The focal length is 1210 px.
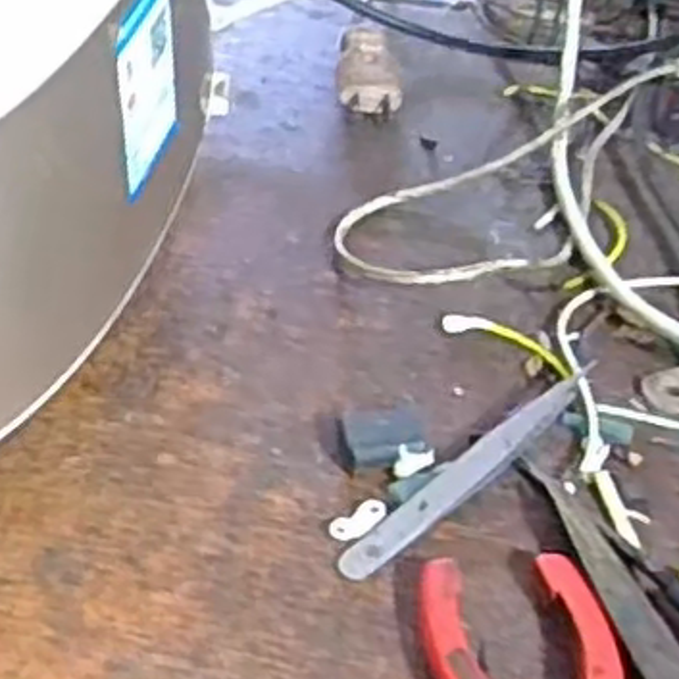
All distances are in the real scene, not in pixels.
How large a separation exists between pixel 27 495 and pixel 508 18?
0.39m

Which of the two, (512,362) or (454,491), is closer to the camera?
(454,491)

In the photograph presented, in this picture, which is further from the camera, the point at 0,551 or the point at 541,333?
the point at 541,333

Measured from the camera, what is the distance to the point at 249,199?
530 mm

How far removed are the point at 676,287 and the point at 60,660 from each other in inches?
11.33

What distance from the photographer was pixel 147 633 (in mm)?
364

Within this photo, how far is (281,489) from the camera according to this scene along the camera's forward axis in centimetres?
41.0

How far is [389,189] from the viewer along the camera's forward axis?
532mm

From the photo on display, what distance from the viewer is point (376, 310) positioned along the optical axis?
479 millimetres

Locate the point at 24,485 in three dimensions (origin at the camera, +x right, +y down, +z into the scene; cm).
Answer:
(-10.6, 4.9, 40.3)

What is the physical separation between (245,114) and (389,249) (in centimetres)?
11.9

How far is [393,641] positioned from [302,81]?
323mm

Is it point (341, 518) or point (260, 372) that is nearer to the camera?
point (341, 518)

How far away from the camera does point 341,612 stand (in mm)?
376

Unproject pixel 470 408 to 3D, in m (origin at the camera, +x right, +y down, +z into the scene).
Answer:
(0.047, 0.025, 0.439)

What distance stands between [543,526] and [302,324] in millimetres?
126

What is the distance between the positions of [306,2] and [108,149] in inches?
12.63

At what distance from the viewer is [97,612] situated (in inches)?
14.48

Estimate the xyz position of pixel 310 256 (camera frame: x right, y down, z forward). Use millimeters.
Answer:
(-12, -34, 500)

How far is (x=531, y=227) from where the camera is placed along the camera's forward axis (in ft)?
1.74

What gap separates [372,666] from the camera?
14.31 inches

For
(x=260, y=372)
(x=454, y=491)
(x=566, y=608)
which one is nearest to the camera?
(x=566, y=608)

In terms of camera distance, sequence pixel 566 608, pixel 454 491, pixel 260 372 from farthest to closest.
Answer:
1. pixel 260 372
2. pixel 454 491
3. pixel 566 608
